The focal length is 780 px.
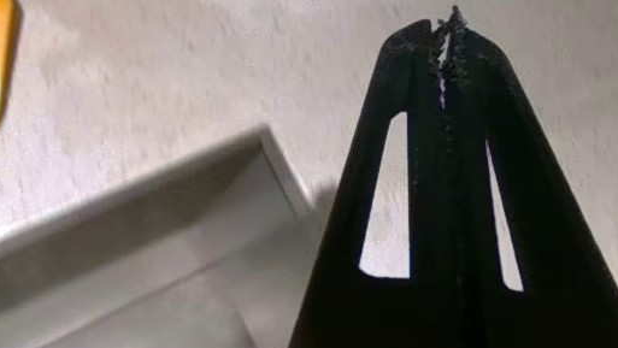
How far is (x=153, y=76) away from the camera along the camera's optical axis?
18.78 inches

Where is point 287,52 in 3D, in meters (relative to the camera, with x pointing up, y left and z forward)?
(0.079, 0.014, 0.497)

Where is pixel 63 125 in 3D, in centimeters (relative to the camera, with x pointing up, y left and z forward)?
(2.9, 14.2, 46.0)

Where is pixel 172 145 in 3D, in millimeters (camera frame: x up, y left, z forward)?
(19, 81, 470)

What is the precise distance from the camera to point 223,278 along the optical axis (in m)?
1.274

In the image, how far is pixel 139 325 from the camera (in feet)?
4.068

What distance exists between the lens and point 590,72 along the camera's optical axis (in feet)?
1.753

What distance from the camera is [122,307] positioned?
1243mm

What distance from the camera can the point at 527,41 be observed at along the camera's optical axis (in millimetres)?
531

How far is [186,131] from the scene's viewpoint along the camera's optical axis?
473 millimetres

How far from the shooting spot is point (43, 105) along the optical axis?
461mm

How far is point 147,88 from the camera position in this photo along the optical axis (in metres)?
0.474
